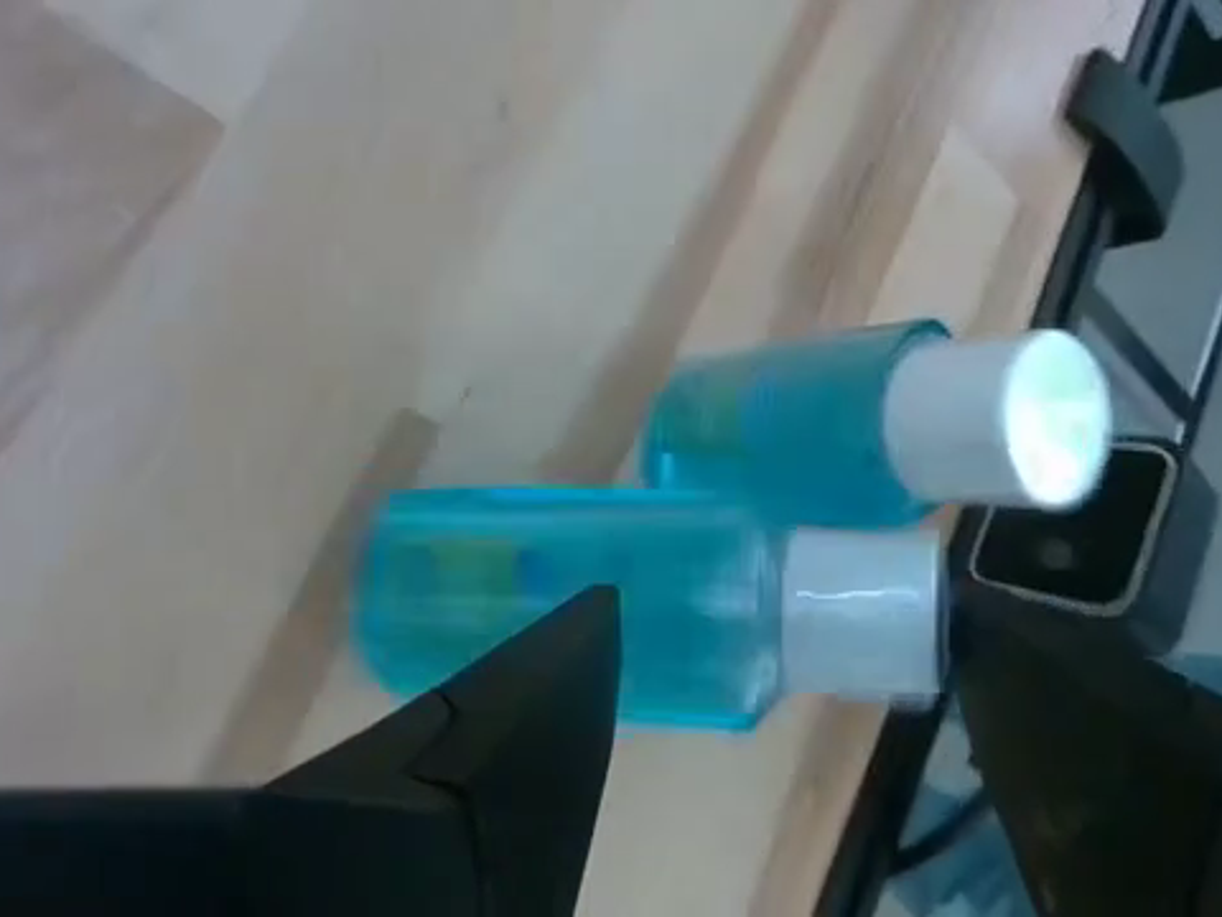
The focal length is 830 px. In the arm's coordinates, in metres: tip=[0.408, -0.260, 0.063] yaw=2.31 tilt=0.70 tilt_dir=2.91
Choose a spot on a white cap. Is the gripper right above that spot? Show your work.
White cap: at (996, 403)
Going straight down, the gripper lands at: (781, 607)
Offset right in the picture ≈ 0.019 m
Offset up in the picture ≈ 0.027 m
Picture right, in the arm's axes = (cos(yaw), sin(yaw)) = (cos(2.31), sin(2.31)) = (-0.674, 0.739)
Picture up, in the arm's axes = (-sin(yaw), cos(yaw)) = (-0.739, -0.674)
Move = offset right × picture right + offset up × picture up = 0.019 × (-0.674, 0.739) + 0.027 × (-0.739, -0.674) = (-0.033, -0.004) m
Goal = tip + move = (0.408, -0.260) + (-0.033, -0.004) = (0.375, -0.264) m
Distance to move = √((-0.033)² + (-0.004)²) = 0.033 m
Lined up (within 0.02 m)? 0.033 ≥ 0.02, so no
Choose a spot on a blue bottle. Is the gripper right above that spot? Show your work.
Blue bottle: at (479, 556)
Going straight down, the gripper lands at: (781, 607)
Offset right in the picture ≈ -0.027 m
Offset up in the picture ≈ 0.006 m
Picture right, in the arm's axes = (cos(yaw), sin(yaw)) = (cos(2.31), sin(2.31)) = (-0.674, 0.739)
Picture up, in the arm's axes = (-sin(yaw), cos(yaw)) = (-0.739, -0.674)
Move = offset right × picture right + offset up × picture up = -0.027 × (-0.674, 0.739) + 0.006 × (-0.739, -0.674) = (0.014, -0.024) m
Goal = tip + move = (0.408, -0.260) + (0.014, -0.024) = (0.422, -0.284) m
Distance to move = √(0.014² + (-0.024)²) = 0.028 m
Lined up (within 0.02 m)? 0.028 ≥ 0.02, so no
